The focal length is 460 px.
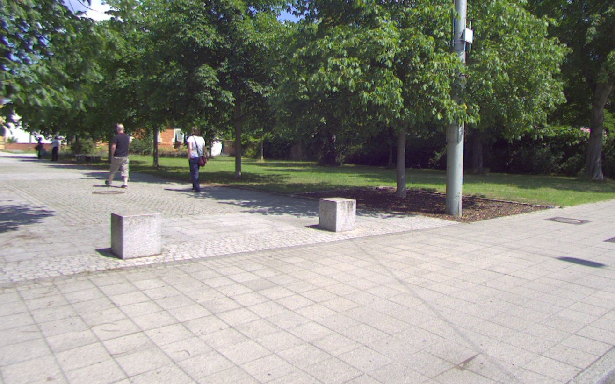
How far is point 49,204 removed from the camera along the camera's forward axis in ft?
32.9

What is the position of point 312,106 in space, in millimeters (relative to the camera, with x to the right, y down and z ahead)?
(135, -2042, 11364)

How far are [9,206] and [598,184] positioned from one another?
19404 millimetres

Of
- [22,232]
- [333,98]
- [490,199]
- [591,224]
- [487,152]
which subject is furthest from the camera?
[487,152]

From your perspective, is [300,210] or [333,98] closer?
[300,210]

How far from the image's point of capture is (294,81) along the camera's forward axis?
36.1ft

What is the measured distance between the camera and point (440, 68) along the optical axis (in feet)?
31.5

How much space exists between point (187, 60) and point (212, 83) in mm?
1187

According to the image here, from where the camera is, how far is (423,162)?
3119 cm

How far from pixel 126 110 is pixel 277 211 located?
16156 millimetres

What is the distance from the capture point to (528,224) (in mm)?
8764

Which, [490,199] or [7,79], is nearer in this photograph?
[7,79]

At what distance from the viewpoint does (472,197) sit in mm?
13462

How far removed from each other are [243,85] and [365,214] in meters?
9.51

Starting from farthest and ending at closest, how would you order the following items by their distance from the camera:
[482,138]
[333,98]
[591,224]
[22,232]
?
[482,138], [333,98], [591,224], [22,232]

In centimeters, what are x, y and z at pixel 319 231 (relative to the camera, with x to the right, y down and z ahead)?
(20, 62, 767)

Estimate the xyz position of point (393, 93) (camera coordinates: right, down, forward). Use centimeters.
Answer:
(163, -180, 867)

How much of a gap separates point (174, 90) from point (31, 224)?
28.5 feet

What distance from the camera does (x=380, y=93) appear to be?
857 centimetres

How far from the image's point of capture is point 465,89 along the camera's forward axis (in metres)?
9.74

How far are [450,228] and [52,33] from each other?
6964 mm

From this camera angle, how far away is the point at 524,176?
21926 mm

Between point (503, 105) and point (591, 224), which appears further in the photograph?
point (503, 105)
